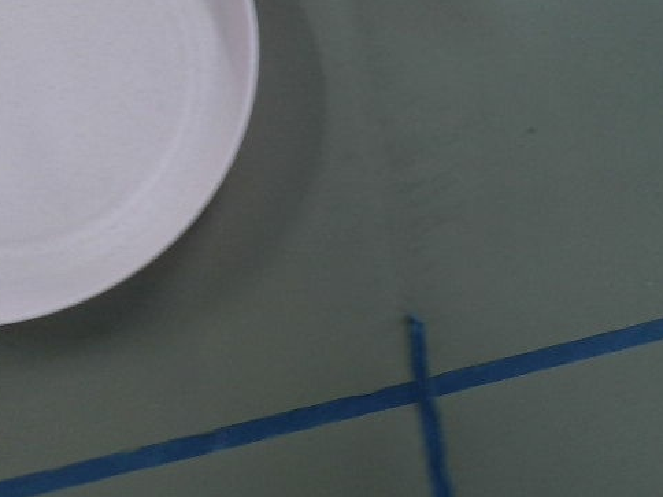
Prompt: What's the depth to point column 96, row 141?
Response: It's 11.9 inches away.

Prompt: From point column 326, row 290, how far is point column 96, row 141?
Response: ~4.9 inches

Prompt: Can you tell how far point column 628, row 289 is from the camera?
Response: Approximately 12.0 inches.

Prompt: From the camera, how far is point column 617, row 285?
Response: Approximately 12.0 inches.

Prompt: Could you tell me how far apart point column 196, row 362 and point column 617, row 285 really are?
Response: I'd say 8.1 inches.

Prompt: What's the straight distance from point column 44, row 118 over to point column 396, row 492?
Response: That's roughly 9.3 inches.

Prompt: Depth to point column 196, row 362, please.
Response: Maybe 11.7 inches.

